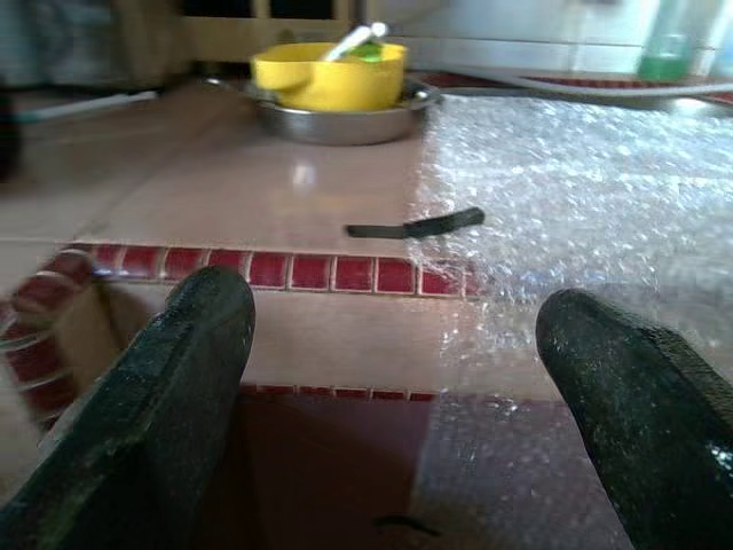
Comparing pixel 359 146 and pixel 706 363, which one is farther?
pixel 359 146

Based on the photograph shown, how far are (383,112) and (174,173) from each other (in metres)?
0.147

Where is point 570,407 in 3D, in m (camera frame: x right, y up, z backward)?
(0.040, -0.026, -0.089)

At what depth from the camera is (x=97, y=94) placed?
1.424 ft

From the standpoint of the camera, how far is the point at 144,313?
0.222 metres

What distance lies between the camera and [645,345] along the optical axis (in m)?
0.072

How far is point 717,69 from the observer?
2.021 ft

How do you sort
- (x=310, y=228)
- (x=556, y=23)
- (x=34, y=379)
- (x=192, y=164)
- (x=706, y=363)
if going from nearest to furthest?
(x=706, y=363) < (x=34, y=379) < (x=310, y=228) < (x=192, y=164) < (x=556, y=23)

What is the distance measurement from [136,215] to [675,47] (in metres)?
0.684

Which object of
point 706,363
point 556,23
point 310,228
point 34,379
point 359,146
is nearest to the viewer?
point 706,363

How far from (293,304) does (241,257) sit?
1.31 inches

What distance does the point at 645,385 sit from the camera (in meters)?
0.069

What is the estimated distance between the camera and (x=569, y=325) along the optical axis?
91 mm

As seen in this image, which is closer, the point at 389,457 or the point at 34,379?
the point at 34,379

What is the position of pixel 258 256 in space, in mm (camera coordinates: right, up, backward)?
(-51, 9, -217)

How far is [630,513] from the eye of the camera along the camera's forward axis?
2.80 inches

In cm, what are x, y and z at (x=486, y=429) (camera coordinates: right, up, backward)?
(7.0, -9.1, -27.1)

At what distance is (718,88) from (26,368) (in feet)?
2.463

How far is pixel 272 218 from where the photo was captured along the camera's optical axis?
0.246m

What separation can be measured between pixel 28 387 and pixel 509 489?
29.6cm

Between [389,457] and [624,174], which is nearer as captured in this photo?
[624,174]

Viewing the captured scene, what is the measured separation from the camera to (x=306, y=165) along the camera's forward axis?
309 millimetres

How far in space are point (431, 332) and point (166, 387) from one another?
0.528 ft
